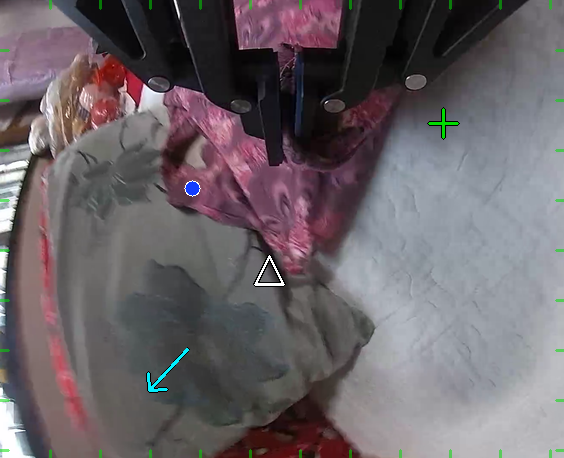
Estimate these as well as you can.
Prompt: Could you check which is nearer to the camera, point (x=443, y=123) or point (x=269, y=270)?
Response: Point (x=443, y=123).

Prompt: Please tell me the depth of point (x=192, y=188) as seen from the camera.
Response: 26.0 centimeters.

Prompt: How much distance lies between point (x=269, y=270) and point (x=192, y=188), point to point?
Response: 11.8 centimeters.

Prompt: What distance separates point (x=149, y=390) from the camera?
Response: 16.7 centimeters.

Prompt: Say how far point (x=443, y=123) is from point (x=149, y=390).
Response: 28.5 centimeters.

